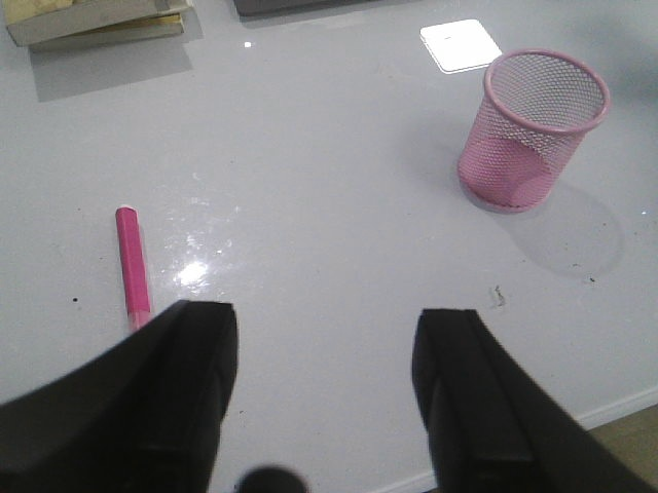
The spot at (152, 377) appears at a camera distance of 88 mm.
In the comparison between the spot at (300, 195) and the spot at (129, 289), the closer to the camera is the spot at (129, 289).
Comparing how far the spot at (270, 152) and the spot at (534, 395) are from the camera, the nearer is the spot at (534, 395).
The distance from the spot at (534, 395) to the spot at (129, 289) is 335 mm.
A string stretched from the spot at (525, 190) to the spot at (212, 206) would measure 256 mm.
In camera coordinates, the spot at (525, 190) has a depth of 404 mm.
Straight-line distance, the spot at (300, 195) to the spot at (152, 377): 346 mm.
